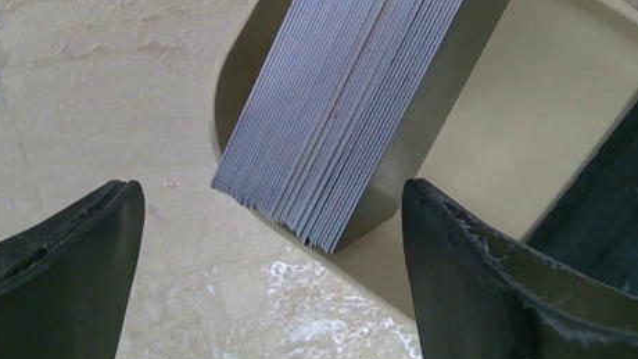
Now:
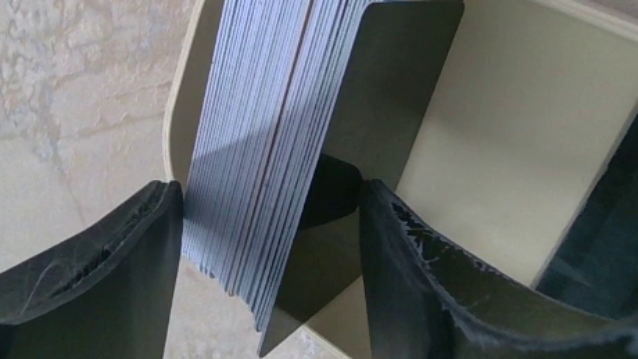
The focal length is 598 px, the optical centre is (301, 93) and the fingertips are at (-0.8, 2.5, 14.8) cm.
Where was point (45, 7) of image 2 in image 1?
out of view
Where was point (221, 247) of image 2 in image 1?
[273, 174]
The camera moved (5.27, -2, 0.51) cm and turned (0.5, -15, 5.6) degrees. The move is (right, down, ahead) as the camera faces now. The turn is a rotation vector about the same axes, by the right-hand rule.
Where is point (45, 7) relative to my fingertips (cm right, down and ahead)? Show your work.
Same point in image 1: out of view, so can't triangulate
Depth ≈ 25.8 cm
Right of the camera ≈ -11.2 cm
Down from the camera ≈ -3.7 cm
From the fingertips = (right, down, depth) - fingertips = (-11.2, -3.7, 25.8) - (-0.8, 2.5, 14.8) = (-10.4, -6.2, 11.0) cm
Would the fingertips close on that exact spot? no
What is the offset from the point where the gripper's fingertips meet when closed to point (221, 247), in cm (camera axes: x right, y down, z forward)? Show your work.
Same point in image 1: (273, 174)
Lens distortion: small
With the camera's turn undone = (273, 174) rotated by (-0.5, 15, -5.6) degrees = (440, 176)
Disparity in x = 440 - 221 = 219 px
Pixels from centre = 440 - 301 = 139 px
Depth = (focal length · move right - pixels from centre · move ahead) / disparity = (598 · 5.27 - 139 · 0.51) / 219 = (3151.46 - 70.89) / 219 = 3080.57 / 219 = 14.1 cm
Right of the camera = (x - centre x) · depth / focal length = (221 - 301) · 14.1 / 598 = -1.9 cm
Down from the camera = (y - centre y) · depth / focal length = (247 - 93) · 14.1 / 598 = 3.6 cm
From the fingertips = (right, down, depth) - fingertips = (-1.9, 3.6, 14.1) - (-0.8, 2.5, 14.8) = (-1.1, 1.1, -0.7) cm
Would the fingertips close on that exact spot? yes
